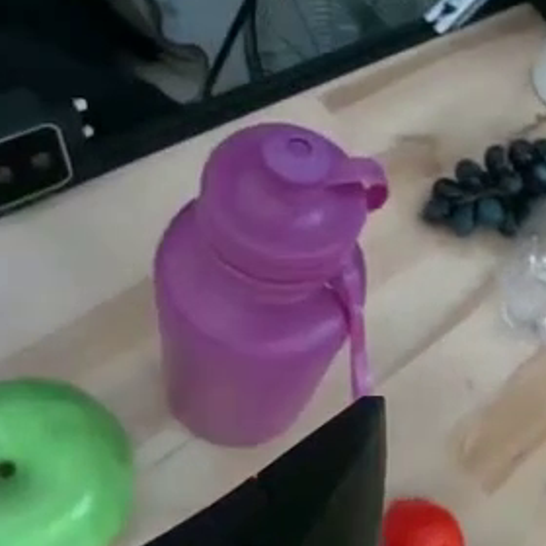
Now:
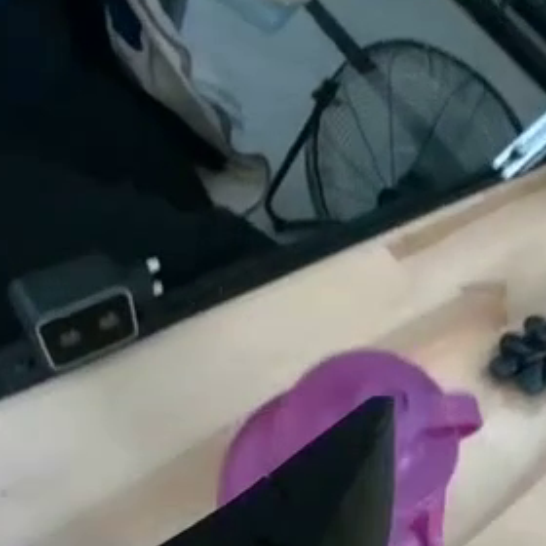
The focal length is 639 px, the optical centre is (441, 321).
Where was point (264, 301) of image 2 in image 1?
[198, 149]
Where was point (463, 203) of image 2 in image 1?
[396, 57]
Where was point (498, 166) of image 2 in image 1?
[431, 19]
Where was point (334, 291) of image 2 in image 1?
hidden
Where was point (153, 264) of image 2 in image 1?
[80, 104]
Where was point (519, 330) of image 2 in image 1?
[452, 176]
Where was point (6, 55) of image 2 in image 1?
out of view
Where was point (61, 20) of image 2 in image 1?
out of view
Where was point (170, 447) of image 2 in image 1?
[115, 284]
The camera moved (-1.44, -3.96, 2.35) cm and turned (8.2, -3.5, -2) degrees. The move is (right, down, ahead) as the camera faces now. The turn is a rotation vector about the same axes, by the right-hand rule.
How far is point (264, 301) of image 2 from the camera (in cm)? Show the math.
In image 1: (198, 149)
Lens distortion: small
Without the rotation = (198, 149) rotated by (-8.2, 3.5, 2) degrees = (252, 239)
Disparity in y = 239 - 301 = -62 px
Pixels from centre = 239 - 321 = -82 px
Depth = (focal length · move down - pixels from centre · move ahead) / disparity = (639 · (-3.96) - (-82) · 2.35) / (-62) = (-2530.44 - (-192.7)) / (-62) = -2337.74 / (-62) = 37.7 cm
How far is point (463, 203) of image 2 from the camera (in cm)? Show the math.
In image 1: (396, 57)
Lens distortion: small
Without the rotation = (396, 57) rotated by (-8.2, 3.5, 2) degrees = (444, 158)
Disparity in y = 158 - 203 = -45 px
Pixels from centre = 158 - 321 = -163 px
Depth = (focal length · move down - pixels from centre · move ahead) / disparity = (639 · (-3.96) - (-163) · 2.35) / (-45) = (-2530.44 - (-383.05)) / (-45) = -2147.39 / (-45) = 47.7 cm
